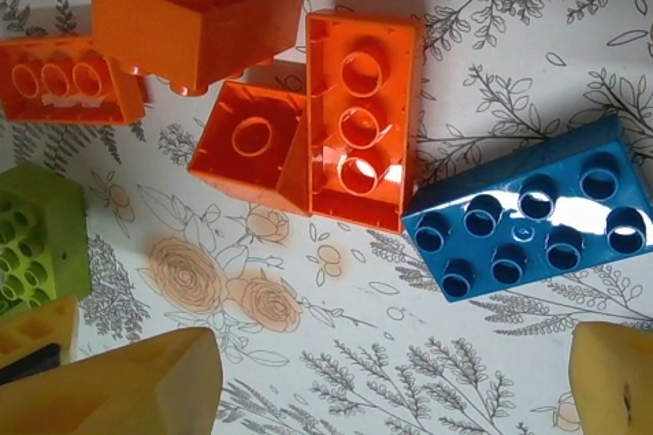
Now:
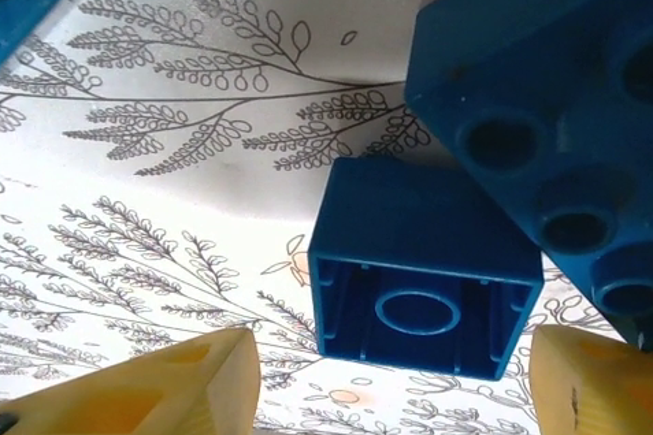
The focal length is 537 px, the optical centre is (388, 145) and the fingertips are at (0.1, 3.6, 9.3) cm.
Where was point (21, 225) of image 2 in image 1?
[392, 340]
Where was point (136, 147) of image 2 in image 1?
[506, 317]
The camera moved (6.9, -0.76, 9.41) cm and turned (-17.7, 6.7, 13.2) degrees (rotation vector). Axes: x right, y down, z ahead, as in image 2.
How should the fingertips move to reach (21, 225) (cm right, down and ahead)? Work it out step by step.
Same point in image 1: (392, 340)
Lens distortion: small
With the camera's turn undone = (392, 340) rotated by (17.7, -6.7, -13.2) degrees = (354, 169)
Disparity in x = 354 − 21 = 333 px
Pixels from centre = 354 − 388 = -34 px
Depth = (focal length × move right − pixels from centre × move ahead) ÷ disparity = (537 × 6.9 − (-34) × 9.41) ÷ 333 = (3705.3 − (-319.94)) ÷ 333 = 4025.24 ÷ 333 = 12.1 cm
Right of the camera = (x − centre x) × depth ÷ focal length = (21 − 388) × 12.1 ÷ 537 = -8.3 cm
Down from the camera = (y − centre y) × depth ÷ focal length = (225 − 145) × 12.1 ÷ 537 = 1.8 cm
From the fingertips = (right, down, depth) − fingertips = (-8.3, 1.8, 12.1) − (0.1, 3.6, 9.3) = (-8.4, -1.8, 2.8) cm
If I closed now, would that point be between the fingertips? no
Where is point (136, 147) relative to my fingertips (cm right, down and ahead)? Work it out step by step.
Same point in image 1: (506, 317)
Lens distortion: small
With the camera's turn undone = (506, 317) rotated by (17.7, -6.7, -13.2) degrees = (453, 123)
Disparity in x = 453 − 136 = 317 px
Pixels from centre = 453 − 388 = 65 px
Depth = (focal length × move right − pixels from centre × move ahead) ÷ disparity = (537 × 6.9 − 65 × 9.41) ÷ 317 = (3705.3 − 611.65) ÷ 317 = 3093.65 ÷ 317 = 9.8 cm
Right of the camera = (x − centre x) × depth ÷ focal length = (136 − 388) × 9.8 ÷ 537 = -4.6 cm
Down from the camera = (y − centre y) × depth ÷ focal length = (147 − 145) × 9.8 ÷ 537 = 0.0 cm
From the fingertips = (right, down, depth) − fingertips = (-4.6, 0.0, 9.8) − (0.1, 3.6, 9.3) = (-4.7, -3.6, 0.5) cm
If I closed now, would that point be between the fingertips? no
